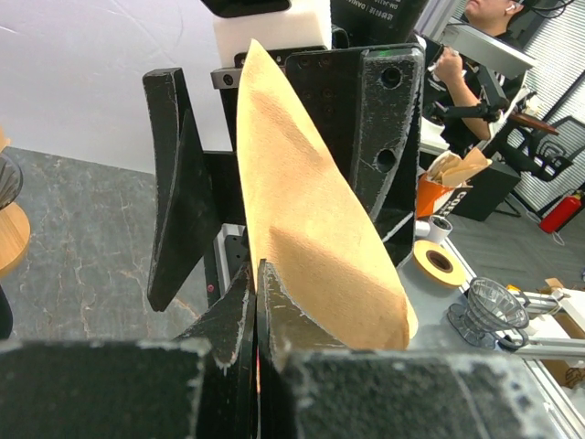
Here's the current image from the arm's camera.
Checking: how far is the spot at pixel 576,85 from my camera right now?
In camera coordinates, the spot at pixel 576,85 has a depth of 364.9 centimetres.
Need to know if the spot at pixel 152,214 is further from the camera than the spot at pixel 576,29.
No
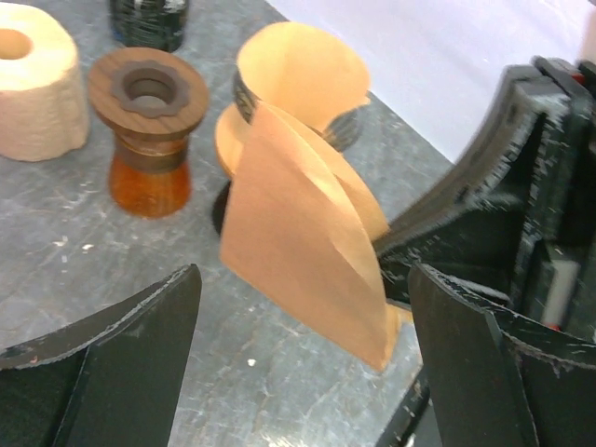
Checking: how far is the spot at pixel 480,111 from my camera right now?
In camera coordinates, the spot at pixel 480,111 has a depth of 63.9 centimetres.
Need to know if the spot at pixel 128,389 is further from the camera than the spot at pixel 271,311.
No
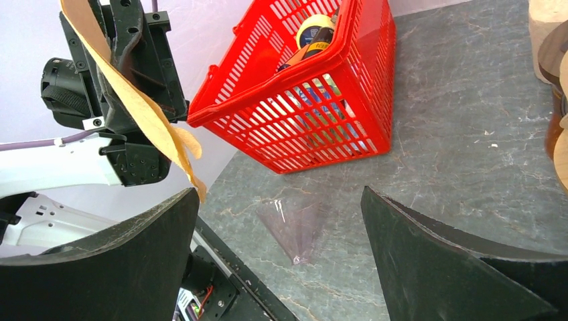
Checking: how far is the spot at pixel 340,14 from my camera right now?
In camera coordinates, the spot at pixel 340,14 has a depth of 36.0 centimetres.
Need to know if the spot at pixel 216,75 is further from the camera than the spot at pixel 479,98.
Yes
